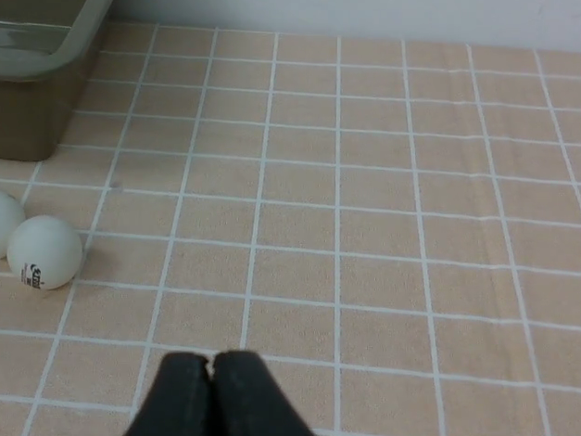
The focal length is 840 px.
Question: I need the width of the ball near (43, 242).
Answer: 39 mm

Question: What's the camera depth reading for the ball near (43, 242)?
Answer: 441 mm

